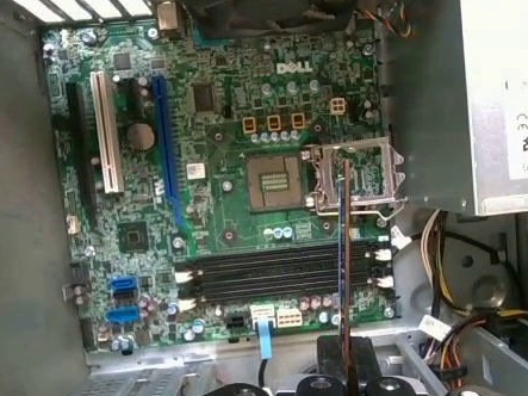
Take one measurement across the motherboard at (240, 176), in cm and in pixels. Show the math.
True size ≈ 24.8 cm
Edge pixels: (64, 192), (398, 162)
Apparent size = √((398 - 64)² + (192 - 162)²) = 335 px
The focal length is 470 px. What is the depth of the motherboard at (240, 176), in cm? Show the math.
Distance = focal length · true size / apparent size = 470 · 24.8 / 335 = 34.8 cm
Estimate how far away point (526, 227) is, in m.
0.37
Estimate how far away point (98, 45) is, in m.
0.34
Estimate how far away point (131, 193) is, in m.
0.35
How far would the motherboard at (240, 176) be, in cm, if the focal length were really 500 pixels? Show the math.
Distance = focal length · true size / apparent size = 500 · 24.8 / 335 = 37.0 cm
